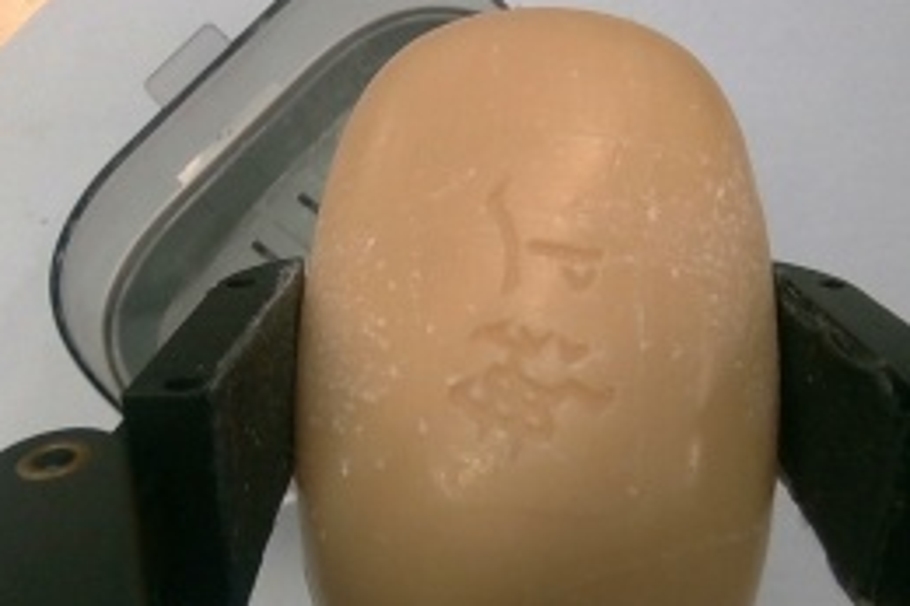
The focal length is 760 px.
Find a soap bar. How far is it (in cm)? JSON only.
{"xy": [537, 359], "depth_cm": 8.2}
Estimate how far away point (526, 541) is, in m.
0.08
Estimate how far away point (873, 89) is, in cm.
21.9
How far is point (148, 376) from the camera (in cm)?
7.6
